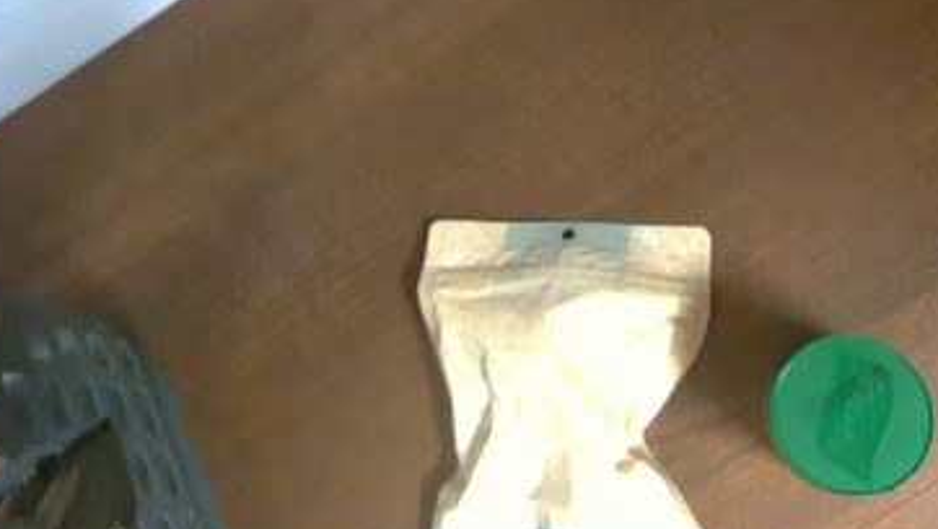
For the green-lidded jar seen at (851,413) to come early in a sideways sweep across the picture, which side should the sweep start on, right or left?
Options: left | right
right

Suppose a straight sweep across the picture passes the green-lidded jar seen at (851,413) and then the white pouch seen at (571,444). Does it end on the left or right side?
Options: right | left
left

